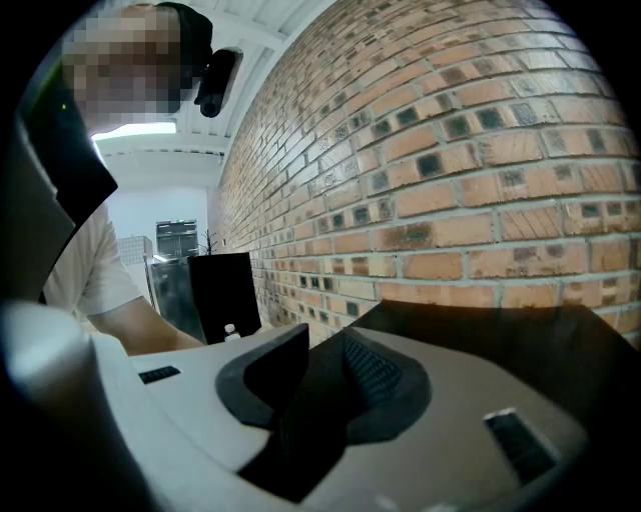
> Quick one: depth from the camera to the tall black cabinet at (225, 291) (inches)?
24.3 in
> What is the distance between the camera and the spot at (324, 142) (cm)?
40.1 cm
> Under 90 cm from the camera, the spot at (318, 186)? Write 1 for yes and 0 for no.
1
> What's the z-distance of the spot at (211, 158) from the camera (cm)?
189.1 cm
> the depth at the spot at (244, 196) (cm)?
102.3 cm
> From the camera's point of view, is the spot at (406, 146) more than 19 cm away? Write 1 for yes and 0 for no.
1
